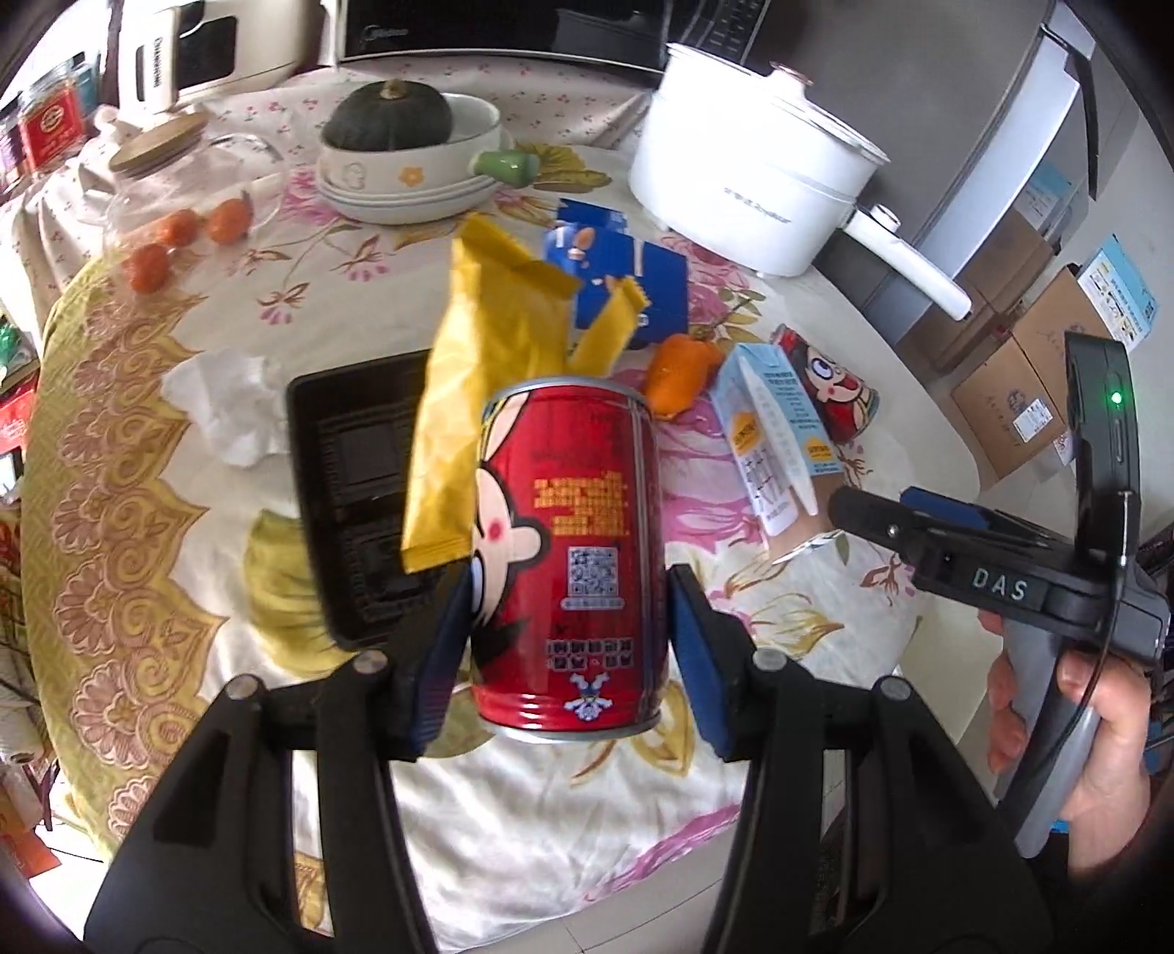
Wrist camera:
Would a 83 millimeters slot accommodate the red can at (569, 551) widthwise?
Yes.
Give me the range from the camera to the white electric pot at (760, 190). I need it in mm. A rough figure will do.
Around 294 millimeters.
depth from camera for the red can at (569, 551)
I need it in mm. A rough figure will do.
Around 95 millimeters.
